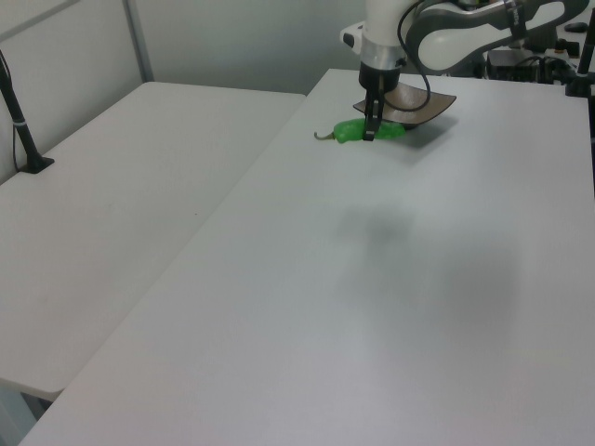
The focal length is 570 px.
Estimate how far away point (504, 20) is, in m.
0.831
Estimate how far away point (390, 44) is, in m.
0.975
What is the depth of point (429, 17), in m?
0.864
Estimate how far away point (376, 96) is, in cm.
106.6
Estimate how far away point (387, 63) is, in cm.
100.4
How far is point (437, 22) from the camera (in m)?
0.854
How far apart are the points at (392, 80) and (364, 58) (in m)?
0.070
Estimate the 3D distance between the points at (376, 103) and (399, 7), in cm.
19.6
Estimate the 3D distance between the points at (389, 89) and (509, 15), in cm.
27.7
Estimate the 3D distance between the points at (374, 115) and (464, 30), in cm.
25.9
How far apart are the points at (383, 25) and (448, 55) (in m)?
0.141
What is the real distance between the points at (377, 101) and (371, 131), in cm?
8.2
